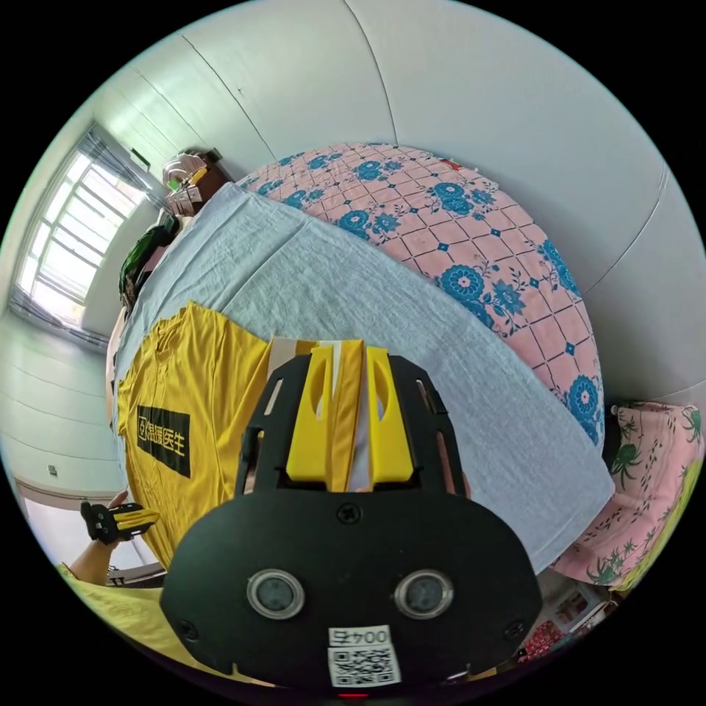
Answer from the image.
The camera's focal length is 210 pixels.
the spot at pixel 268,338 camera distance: 263 millimetres
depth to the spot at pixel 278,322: 265 millimetres
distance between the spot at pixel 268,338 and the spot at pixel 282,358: 42 millimetres
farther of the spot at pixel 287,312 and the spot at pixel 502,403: The spot at pixel 287,312
